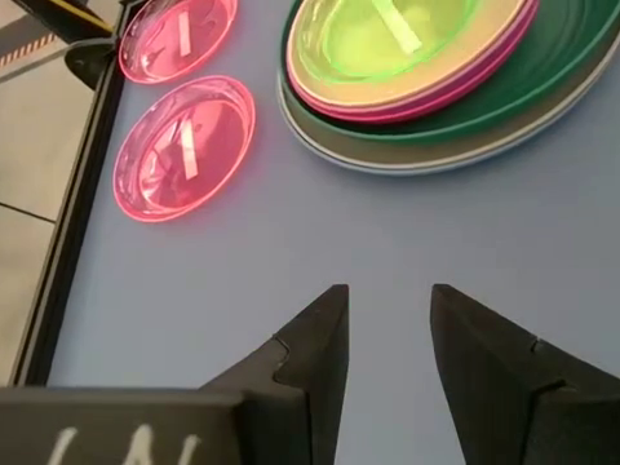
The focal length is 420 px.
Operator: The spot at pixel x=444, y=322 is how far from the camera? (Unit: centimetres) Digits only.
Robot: 9.3
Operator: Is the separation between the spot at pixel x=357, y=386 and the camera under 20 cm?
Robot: No
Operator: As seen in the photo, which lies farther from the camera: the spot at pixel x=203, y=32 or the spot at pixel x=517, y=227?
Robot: spot at pixel x=203, y=32
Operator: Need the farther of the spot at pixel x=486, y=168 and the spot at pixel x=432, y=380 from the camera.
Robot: spot at pixel x=486, y=168
